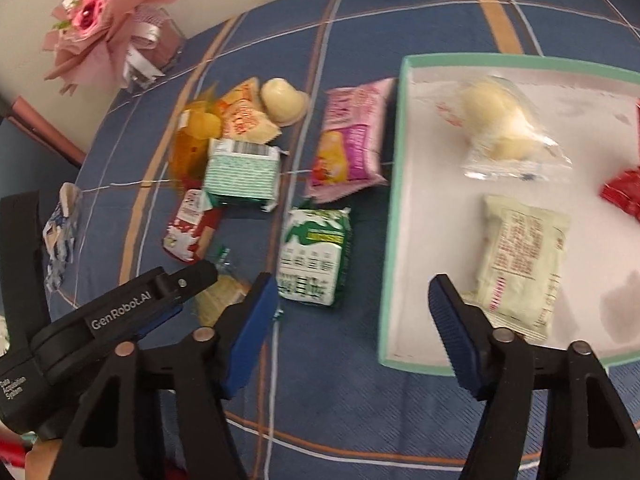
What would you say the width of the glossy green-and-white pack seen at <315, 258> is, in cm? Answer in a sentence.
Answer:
The physical width of the glossy green-and-white pack seen at <315, 258> comes out to 4.6 cm.
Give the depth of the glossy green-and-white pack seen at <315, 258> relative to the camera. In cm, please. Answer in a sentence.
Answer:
Relative to the camera, the glossy green-and-white pack seen at <315, 258> sits at a depth of 17.9 cm.
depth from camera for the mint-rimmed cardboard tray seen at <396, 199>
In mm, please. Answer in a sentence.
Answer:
Measured from the camera, the mint-rimmed cardboard tray seen at <396, 199> is 176 mm away.
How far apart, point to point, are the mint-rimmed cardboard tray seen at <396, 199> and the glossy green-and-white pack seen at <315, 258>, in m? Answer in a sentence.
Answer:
distance from the mint-rimmed cardboard tray seen at <396, 199> to the glossy green-and-white pack seen at <315, 258> is roughly 0.063 m
